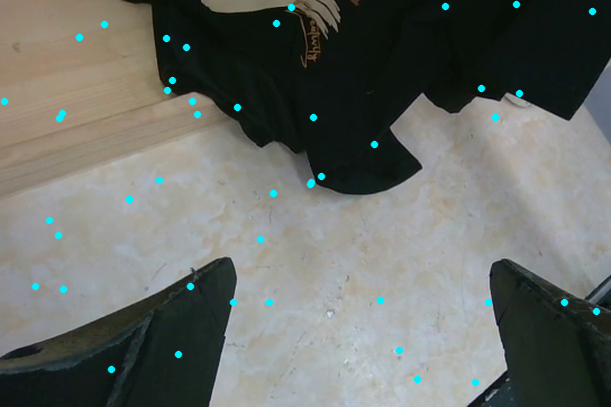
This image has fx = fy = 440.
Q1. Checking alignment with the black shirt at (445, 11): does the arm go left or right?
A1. right

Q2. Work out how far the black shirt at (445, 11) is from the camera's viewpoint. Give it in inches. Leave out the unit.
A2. 12.3

